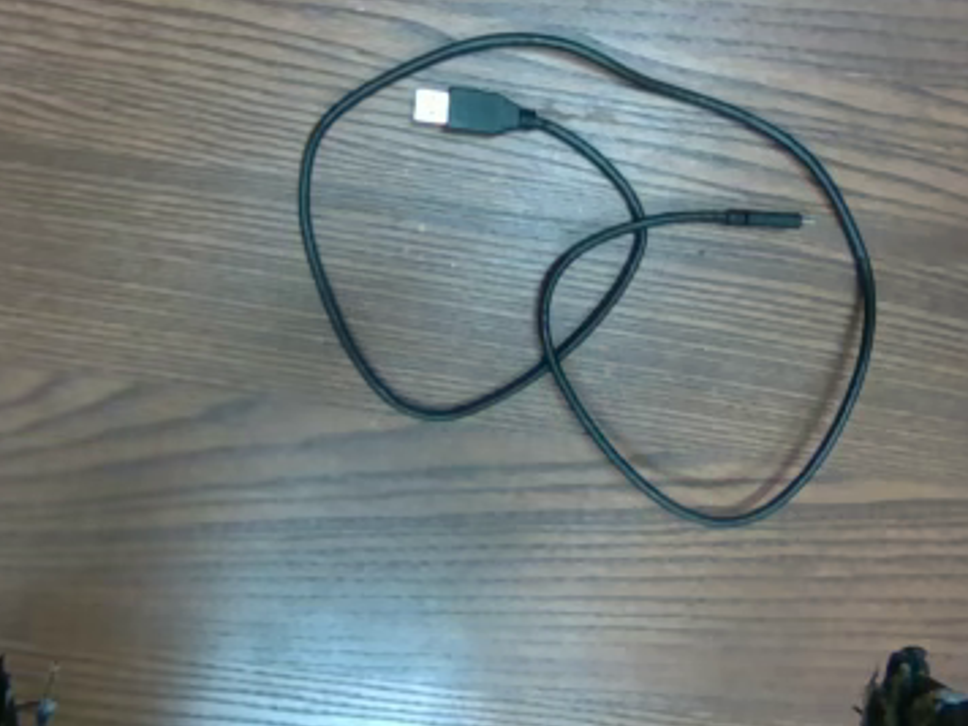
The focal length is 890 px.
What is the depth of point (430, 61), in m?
0.345
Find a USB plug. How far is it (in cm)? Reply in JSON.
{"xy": [479, 112], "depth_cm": 34.3}
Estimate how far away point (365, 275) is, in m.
0.363
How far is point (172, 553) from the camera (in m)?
0.383
